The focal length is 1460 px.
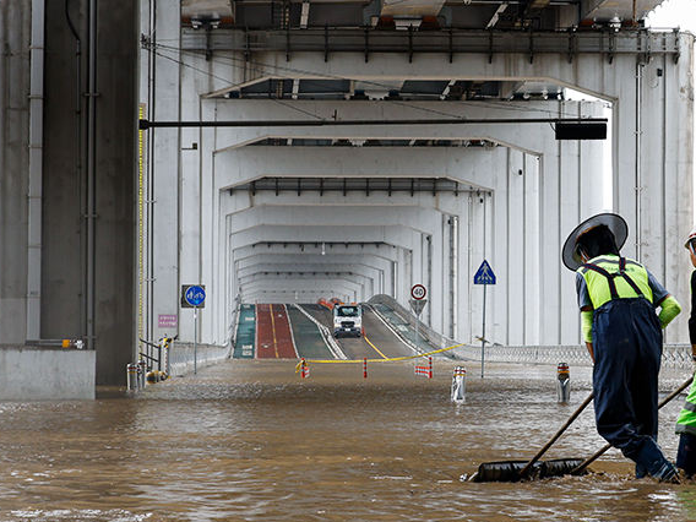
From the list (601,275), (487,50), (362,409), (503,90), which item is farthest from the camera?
(503,90)

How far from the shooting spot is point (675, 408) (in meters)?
20.1

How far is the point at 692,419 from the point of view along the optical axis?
9.42m

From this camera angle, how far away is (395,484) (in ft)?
30.5

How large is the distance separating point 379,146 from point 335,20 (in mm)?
18133

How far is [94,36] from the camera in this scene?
91.1ft

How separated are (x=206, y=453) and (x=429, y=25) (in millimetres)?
35017

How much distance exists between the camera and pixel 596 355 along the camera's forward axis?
31.1 feet

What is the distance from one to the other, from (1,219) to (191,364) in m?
16.2

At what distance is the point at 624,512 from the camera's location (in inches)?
304

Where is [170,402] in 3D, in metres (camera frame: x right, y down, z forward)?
(-2.60, 2.08, 21.74)

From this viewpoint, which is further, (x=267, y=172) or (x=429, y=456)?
(x=267, y=172)

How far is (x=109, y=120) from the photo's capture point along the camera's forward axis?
91.2 ft

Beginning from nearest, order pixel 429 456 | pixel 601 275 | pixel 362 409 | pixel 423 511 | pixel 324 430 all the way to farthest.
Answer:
pixel 423 511 < pixel 601 275 < pixel 429 456 < pixel 324 430 < pixel 362 409

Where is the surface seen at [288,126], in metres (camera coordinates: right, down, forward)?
(-2.12, -4.80, 52.08)

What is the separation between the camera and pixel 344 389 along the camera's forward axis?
26.8m

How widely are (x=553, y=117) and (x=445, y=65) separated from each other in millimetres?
13027

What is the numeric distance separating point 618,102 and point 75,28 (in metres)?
25.2

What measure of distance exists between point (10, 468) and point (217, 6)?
3568 centimetres

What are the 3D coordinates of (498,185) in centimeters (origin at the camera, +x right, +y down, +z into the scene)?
(724, -364, 6995)

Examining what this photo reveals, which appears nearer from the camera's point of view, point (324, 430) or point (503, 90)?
point (324, 430)

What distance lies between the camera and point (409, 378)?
34385mm

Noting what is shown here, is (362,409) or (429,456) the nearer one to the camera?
(429,456)
